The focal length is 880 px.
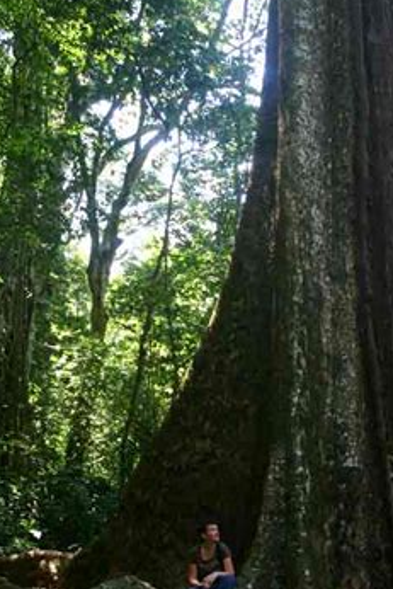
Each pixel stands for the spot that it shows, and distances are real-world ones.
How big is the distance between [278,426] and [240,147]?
697cm

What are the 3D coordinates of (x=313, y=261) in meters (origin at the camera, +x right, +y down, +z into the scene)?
(1.03, -0.29, 7.67)

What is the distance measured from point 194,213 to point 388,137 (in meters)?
8.54

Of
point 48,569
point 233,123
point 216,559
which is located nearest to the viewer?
point 216,559

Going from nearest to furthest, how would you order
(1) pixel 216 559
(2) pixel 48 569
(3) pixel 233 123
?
(1) pixel 216 559 < (2) pixel 48 569 < (3) pixel 233 123

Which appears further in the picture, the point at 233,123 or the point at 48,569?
the point at 233,123

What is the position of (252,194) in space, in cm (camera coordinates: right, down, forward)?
(56, -99, 872)

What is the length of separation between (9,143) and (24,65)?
1199 mm

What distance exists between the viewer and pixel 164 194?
68.6ft

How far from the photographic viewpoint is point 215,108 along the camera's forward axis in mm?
10727

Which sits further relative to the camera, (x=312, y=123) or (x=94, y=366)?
(x=94, y=366)

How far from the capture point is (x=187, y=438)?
7.91 metres

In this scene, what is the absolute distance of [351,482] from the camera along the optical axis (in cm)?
709

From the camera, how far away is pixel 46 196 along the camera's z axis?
1329 cm

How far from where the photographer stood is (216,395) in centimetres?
796

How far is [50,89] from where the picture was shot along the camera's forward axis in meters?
13.4

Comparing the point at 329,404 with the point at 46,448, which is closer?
the point at 329,404

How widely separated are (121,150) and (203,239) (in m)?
5.15

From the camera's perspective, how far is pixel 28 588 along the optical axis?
746 centimetres

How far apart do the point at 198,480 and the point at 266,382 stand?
105 cm

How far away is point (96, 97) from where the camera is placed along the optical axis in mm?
17050

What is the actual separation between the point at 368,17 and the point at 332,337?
3360mm

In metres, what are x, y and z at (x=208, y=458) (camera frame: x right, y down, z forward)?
(0.11, 1.45, 7.77)
